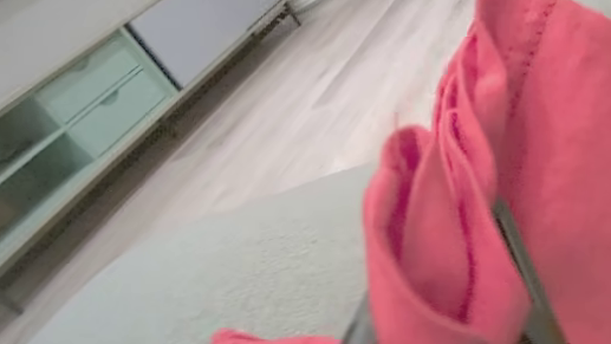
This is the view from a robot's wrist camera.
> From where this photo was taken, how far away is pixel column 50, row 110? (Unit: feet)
7.0 feet
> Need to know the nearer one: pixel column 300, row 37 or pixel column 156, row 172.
pixel column 156, row 172
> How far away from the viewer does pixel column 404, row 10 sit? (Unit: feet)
7.3 feet
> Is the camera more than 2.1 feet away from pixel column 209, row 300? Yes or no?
no
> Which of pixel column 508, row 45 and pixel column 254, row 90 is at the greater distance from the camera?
pixel column 254, row 90
